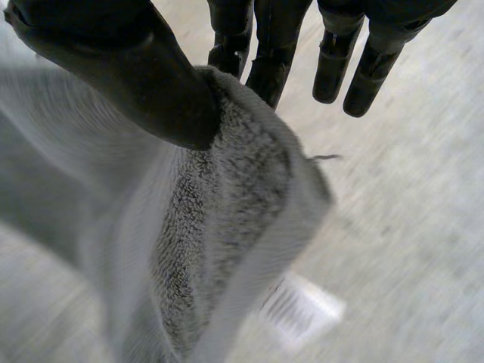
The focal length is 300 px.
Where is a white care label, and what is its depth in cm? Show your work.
Location: (299, 311)
Opposite edges: (271, 330), (322, 290)
Apparent span = √((322 − 271)² + (330 − 290)²) = 65 px
True span ≈ 10.5 cm
Distance from the camera = focal length × true span / apparent span = 300 × 10.5 / 65 = 48.5 cm
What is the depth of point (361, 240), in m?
0.514
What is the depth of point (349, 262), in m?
0.504
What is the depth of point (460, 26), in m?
0.637
